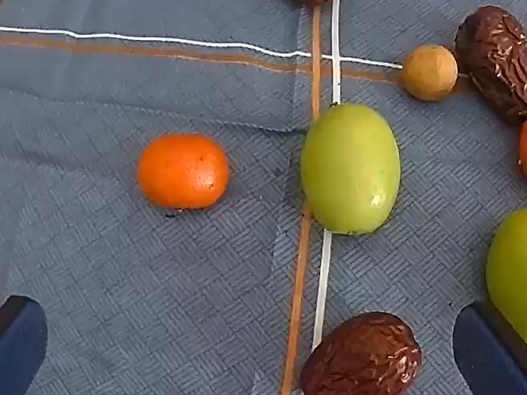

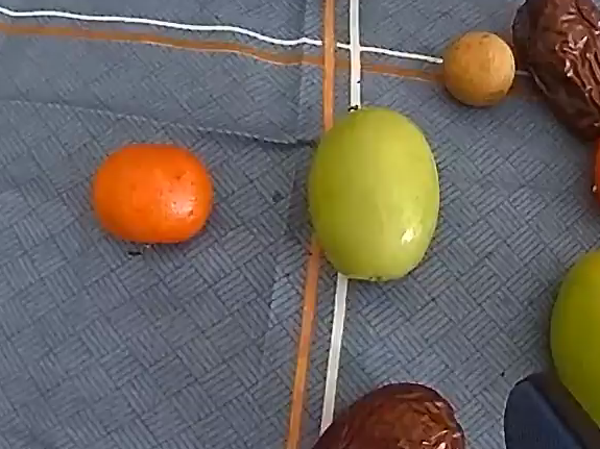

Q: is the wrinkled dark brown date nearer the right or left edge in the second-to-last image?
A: right
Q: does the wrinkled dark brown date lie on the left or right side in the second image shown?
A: right
